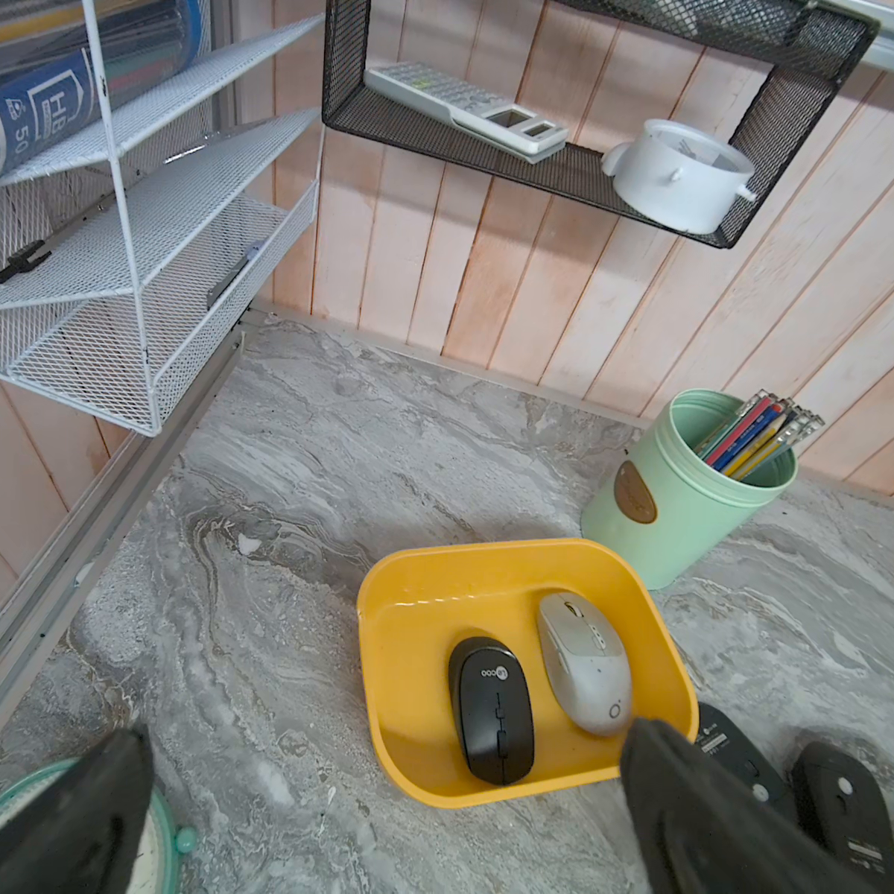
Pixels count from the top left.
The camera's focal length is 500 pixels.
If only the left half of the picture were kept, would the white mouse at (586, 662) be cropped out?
Yes.
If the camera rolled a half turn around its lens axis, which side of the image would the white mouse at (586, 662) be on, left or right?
Left.
